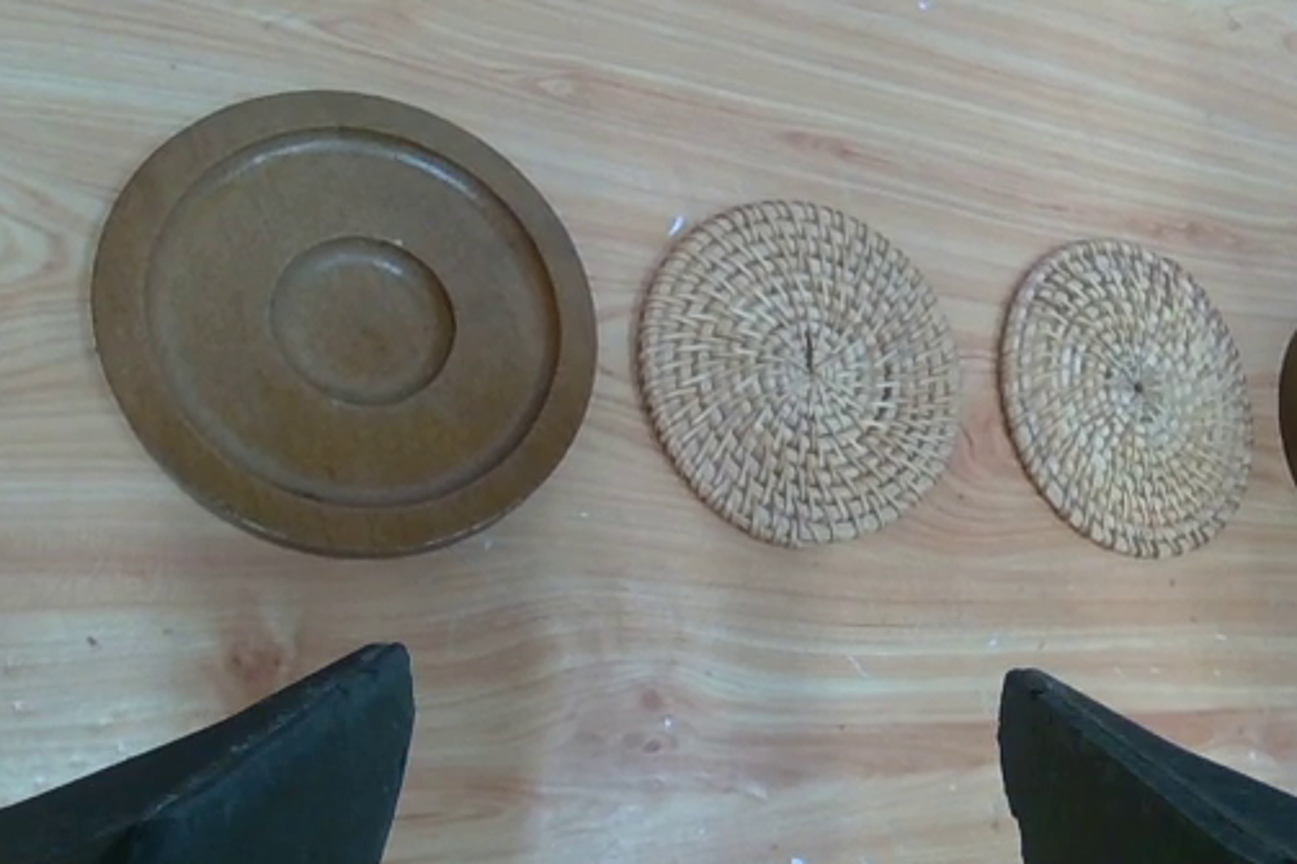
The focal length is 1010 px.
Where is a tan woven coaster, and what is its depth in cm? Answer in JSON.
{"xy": [798, 349], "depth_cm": 27.8}
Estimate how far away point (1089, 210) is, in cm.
33.8
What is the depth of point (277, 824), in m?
0.104
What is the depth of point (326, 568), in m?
0.228
